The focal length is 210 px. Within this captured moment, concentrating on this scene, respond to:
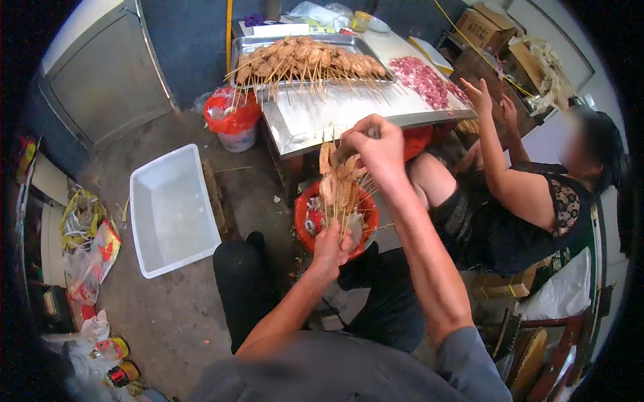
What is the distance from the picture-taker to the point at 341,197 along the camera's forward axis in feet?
1.452

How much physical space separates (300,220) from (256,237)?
0.906ft

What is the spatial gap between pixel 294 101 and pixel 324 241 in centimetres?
34.3

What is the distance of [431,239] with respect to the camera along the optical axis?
250 millimetres

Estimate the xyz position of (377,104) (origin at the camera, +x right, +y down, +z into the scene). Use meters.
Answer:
(0.155, -0.280, 0.504)

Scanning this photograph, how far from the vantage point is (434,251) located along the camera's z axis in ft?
0.812

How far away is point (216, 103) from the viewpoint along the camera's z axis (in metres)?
0.733

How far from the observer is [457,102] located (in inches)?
24.43

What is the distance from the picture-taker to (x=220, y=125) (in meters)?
0.675

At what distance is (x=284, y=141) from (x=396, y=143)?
0.244m

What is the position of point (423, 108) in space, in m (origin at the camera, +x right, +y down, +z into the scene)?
(0.325, -0.310, 0.542)

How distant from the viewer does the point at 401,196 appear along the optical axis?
25.7 cm

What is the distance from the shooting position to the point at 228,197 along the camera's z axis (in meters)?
0.885

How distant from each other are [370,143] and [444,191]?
488 mm

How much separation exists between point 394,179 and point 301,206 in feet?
1.326

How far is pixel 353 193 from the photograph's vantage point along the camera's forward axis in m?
0.434

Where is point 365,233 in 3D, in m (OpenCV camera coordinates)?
(0.142, 0.087, 0.647)
